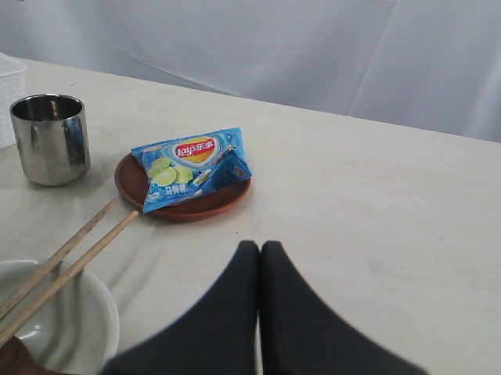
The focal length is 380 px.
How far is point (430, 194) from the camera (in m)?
0.501
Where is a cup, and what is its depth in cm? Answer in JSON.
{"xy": [48, 137], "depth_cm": 37.9}
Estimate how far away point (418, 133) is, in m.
0.661
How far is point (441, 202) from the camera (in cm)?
48.8
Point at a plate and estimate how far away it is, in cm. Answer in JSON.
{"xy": [196, 207], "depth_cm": 40.8}
